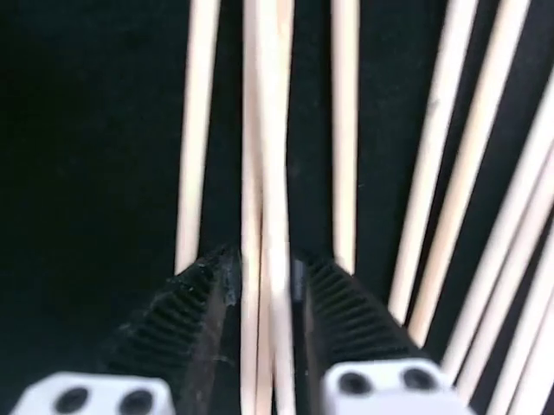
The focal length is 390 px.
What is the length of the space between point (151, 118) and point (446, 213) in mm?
93

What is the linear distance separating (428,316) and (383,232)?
37 mm

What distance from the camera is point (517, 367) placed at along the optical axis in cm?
14.6

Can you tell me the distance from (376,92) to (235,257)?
64 millimetres

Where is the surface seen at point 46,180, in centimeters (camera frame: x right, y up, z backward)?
(-6.7, 0.7, -11.6)

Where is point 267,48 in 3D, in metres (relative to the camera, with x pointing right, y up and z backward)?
(-0.001, 0.040, -0.103)

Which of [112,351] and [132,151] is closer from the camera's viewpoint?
[112,351]

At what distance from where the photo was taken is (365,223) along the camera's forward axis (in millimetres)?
125

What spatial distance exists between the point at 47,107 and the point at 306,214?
8.0cm

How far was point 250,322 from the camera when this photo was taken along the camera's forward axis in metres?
0.136

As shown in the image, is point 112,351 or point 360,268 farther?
point 360,268

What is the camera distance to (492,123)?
0.113 m

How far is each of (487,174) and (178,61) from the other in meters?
0.096

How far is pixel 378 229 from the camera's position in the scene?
0.126 metres

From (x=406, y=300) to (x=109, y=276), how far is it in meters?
0.099

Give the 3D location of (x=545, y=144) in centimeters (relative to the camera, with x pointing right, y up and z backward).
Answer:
(7.8, 1.7, -11.3)

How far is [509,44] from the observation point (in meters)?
0.103

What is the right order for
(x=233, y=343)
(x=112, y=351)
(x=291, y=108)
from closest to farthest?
1. (x=112, y=351)
2. (x=291, y=108)
3. (x=233, y=343)

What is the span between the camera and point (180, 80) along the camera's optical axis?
10.7cm

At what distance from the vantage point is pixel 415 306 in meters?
0.138

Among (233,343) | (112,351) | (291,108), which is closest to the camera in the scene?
(112,351)

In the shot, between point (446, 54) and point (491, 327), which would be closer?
point (446, 54)

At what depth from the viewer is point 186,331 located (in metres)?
0.094
